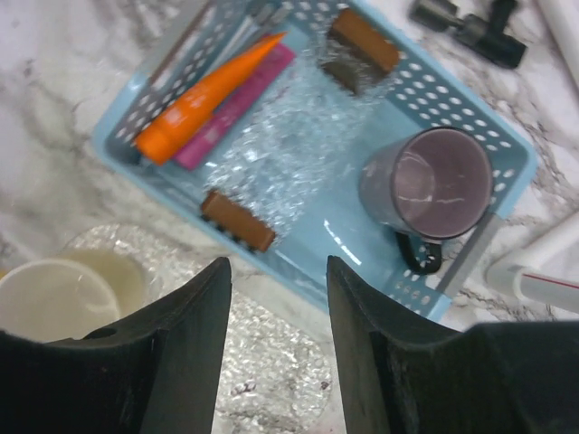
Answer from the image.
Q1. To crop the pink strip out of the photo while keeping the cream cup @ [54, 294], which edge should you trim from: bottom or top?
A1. top

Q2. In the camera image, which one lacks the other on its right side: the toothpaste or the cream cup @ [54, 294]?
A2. the toothpaste

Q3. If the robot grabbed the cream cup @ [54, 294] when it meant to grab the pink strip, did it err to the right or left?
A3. left

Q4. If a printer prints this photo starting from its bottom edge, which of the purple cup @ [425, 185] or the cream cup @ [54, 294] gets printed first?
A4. the cream cup

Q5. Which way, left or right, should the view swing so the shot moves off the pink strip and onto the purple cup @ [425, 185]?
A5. right

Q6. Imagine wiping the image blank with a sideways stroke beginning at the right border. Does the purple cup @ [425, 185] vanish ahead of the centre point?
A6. yes

